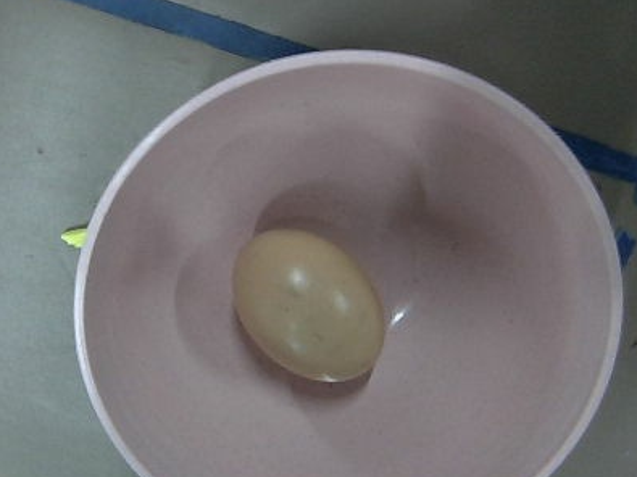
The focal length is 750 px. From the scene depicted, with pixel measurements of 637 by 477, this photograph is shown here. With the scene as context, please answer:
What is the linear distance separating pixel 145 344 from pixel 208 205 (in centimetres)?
5.0

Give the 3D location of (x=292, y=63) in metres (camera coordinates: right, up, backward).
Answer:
(-0.007, 0.044, -0.188)

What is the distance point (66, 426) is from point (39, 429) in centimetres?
1.1

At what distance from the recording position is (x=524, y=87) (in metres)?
0.258

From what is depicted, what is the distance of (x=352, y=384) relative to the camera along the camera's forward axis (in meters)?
0.269

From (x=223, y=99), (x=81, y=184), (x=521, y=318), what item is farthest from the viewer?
(x=81, y=184)

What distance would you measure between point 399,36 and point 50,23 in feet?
0.385

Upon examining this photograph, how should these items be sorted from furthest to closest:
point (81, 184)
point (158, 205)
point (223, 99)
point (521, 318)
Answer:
point (81, 184) > point (521, 318) > point (158, 205) > point (223, 99)

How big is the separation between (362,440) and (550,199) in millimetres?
104

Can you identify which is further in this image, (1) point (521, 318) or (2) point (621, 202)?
(2) point (621, 202)

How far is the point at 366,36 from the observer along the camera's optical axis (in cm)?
25.2

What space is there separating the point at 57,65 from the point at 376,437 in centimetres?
16.8

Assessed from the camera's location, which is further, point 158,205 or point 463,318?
point 463,318

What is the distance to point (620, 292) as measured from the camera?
0.209 m

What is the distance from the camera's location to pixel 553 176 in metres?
0.208

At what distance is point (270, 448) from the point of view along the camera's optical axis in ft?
0.816

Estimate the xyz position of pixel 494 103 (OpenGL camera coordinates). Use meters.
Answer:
(0.045, 0.035, -0.195)

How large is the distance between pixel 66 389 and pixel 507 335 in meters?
0.165

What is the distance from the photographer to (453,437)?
0.246 m

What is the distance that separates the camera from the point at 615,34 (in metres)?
0.255

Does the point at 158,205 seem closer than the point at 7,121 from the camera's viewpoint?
Yes

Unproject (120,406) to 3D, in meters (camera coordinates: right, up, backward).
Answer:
(-0.056, -0.048, -0.208)

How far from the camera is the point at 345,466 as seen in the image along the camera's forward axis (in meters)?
0.251
